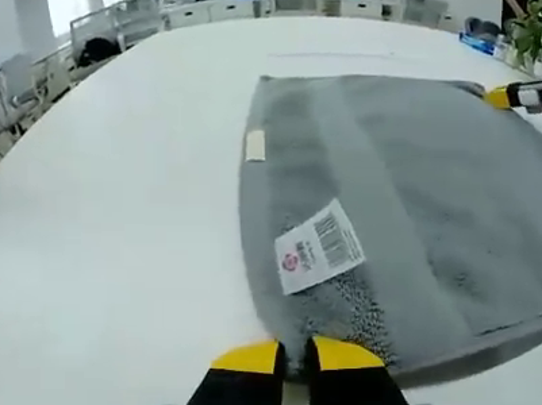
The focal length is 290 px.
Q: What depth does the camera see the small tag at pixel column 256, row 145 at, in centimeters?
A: Approximately 23.4 cm
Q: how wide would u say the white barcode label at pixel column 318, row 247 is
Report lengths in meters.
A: Approximately 0.045 m
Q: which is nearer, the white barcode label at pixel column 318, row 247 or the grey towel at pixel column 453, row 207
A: The white barcode label
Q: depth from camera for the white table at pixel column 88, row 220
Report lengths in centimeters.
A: Approximately 17.1 cm
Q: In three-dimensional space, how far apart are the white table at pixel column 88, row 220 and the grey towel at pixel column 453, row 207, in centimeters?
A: Approximately 26.6 cm
